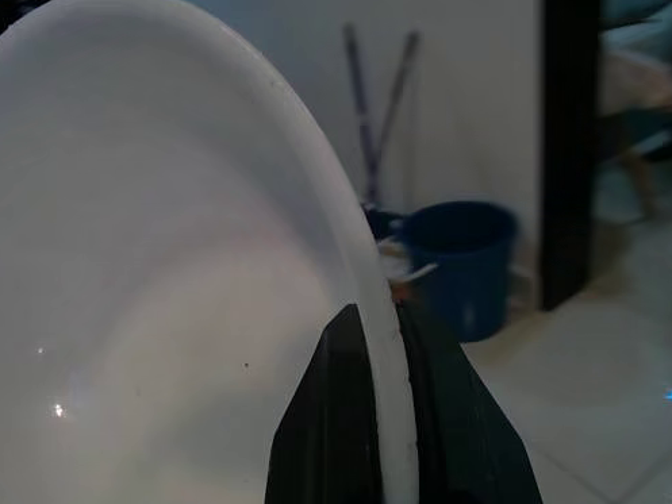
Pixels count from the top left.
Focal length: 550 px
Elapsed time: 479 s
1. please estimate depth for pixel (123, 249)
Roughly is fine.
14 cm or so.
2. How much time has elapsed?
The elapsed time is 479 seconds.
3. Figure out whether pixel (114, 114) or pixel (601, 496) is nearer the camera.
That would be pixel (114, 114).
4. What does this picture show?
A dark gripper holds the rim of a large white dish up close, with a blue bucket, two leaning poles and a doorway in the background of a tiled room.
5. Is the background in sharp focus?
No, the background is blurry.
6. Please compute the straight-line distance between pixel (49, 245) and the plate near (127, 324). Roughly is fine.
About 3 cm apart.
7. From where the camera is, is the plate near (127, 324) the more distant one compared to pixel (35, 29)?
Yep
